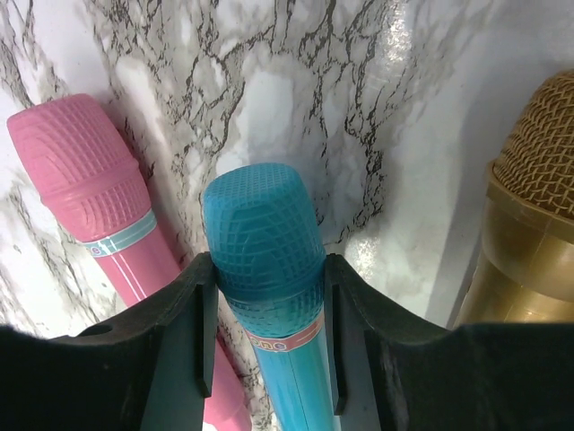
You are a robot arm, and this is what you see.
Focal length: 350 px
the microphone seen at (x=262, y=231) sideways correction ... Left 3 millimetres.
